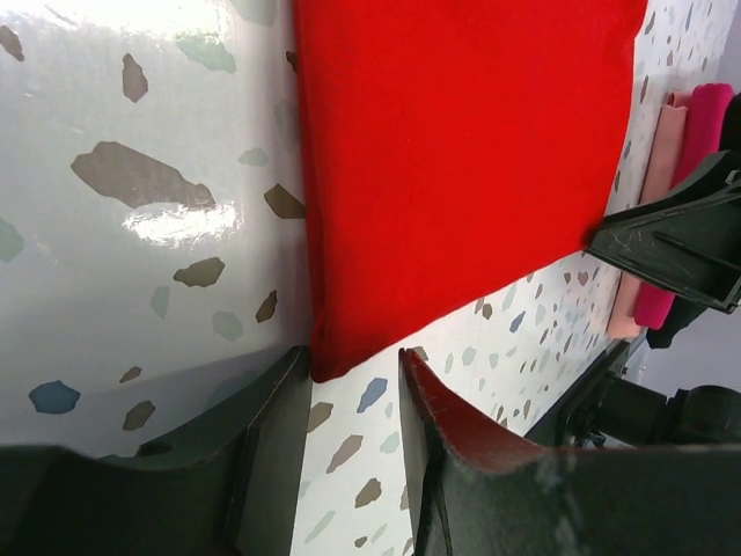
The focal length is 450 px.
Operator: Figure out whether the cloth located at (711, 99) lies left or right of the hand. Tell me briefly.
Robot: Confirmed: right.
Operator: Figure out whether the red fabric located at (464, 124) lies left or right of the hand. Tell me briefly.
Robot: Confirmed: right.
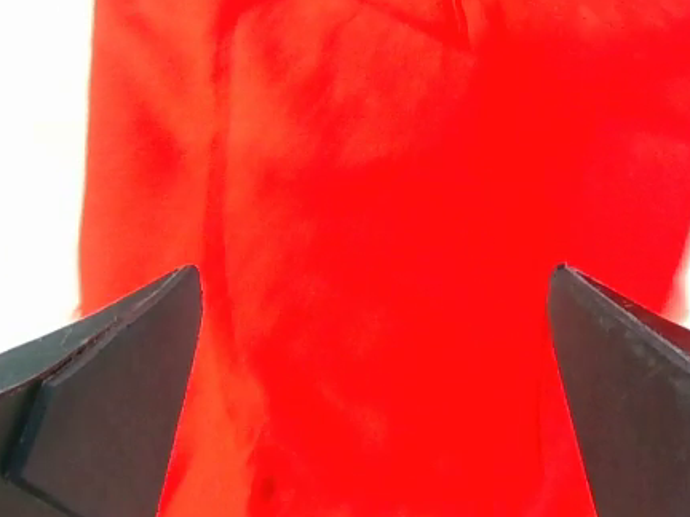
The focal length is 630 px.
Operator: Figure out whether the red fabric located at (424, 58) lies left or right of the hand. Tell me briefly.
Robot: Confirmed: right.
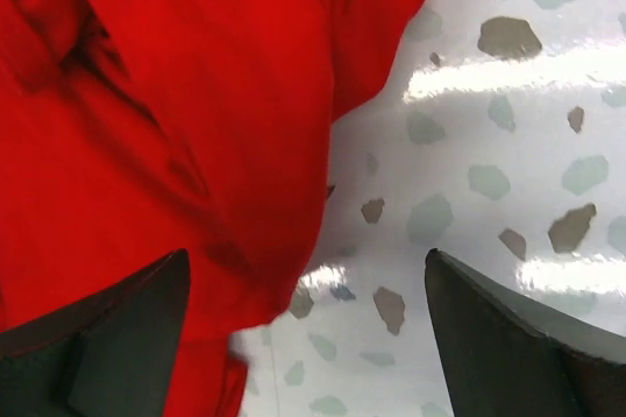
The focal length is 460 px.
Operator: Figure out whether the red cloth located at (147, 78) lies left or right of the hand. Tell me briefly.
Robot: Confirmed: left.
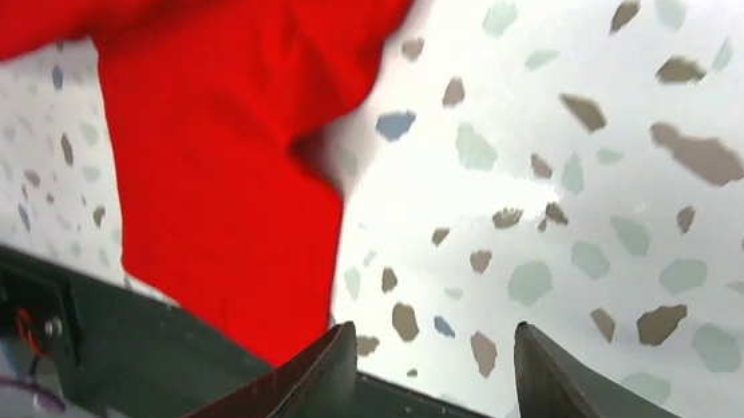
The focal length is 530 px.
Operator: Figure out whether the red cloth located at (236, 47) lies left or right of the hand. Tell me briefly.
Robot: Confirmed: left.
